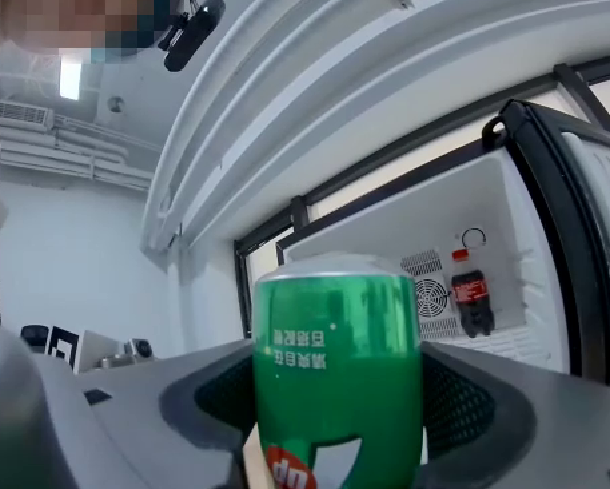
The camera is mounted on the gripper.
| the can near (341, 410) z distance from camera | 5 cm |
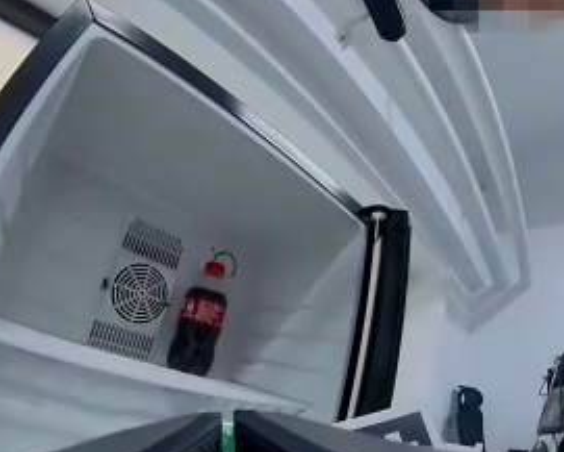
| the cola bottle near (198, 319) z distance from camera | 38 cm |
